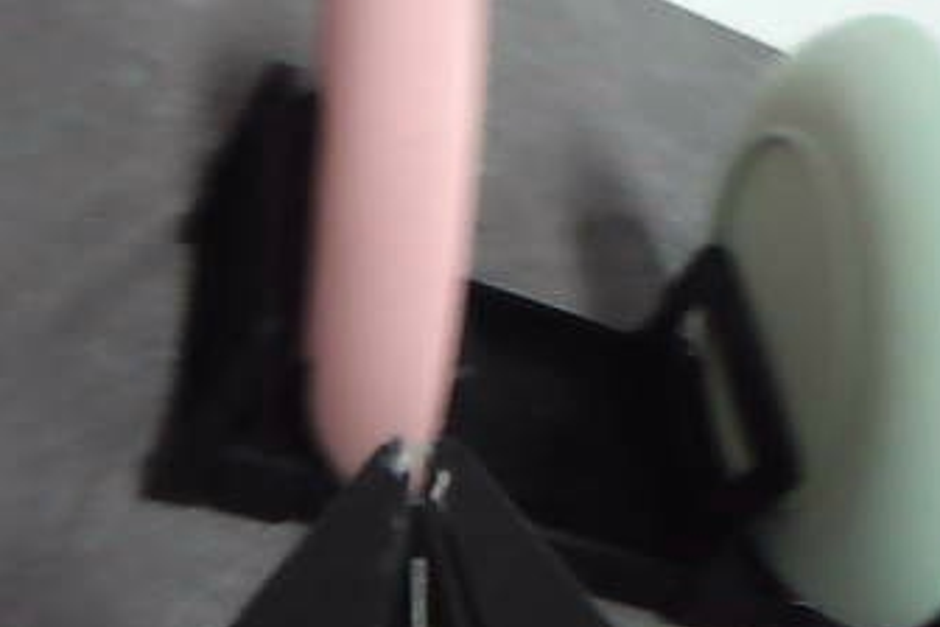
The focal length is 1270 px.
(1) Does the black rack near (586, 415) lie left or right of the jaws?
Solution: right
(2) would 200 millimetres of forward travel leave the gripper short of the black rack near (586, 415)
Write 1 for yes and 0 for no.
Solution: 1
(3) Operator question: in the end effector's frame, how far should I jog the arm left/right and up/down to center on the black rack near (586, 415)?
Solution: right: 63 millimetres, then down: 183 millimetres
